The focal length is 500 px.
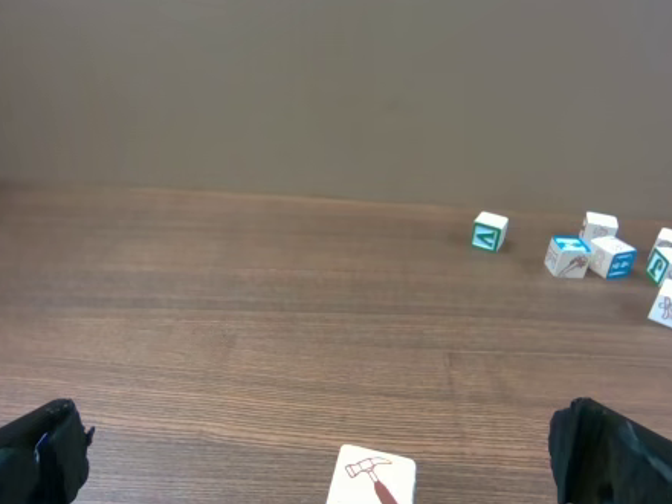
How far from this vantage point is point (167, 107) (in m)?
0.588

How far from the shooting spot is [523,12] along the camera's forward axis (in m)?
0.516

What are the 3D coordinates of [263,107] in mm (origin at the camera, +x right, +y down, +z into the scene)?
(-85, -170, 581)

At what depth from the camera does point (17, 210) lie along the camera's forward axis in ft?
1.854

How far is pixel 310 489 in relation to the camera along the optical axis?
10.80 inches

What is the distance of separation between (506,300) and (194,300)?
0.278 metres

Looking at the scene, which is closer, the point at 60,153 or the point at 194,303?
the point at 194,303

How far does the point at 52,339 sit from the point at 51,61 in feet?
1.211

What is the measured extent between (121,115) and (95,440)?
42.7 cm

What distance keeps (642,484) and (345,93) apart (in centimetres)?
54.0

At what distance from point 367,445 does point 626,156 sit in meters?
0.485

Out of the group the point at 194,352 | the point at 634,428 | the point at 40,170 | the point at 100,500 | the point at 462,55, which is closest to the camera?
the point at 634,428

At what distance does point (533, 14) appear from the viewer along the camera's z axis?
0.515 metres

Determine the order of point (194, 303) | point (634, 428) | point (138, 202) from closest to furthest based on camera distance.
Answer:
point (634, 428) < point (194, 303) < point (138, 202)

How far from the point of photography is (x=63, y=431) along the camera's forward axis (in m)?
0.087

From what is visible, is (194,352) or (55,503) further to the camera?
(194,352)

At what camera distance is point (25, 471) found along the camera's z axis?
76 millimetres

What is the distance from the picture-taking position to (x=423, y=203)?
0.628 metres

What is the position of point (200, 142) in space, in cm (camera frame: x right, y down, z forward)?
(-16.7, -13.5, 60.7)

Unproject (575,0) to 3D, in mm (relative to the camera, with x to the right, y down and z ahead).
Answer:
(245, -257, 506)

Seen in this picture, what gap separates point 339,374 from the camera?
0.356m

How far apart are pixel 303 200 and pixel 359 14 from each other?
0.222 m

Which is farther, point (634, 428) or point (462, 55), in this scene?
point (462, 55)
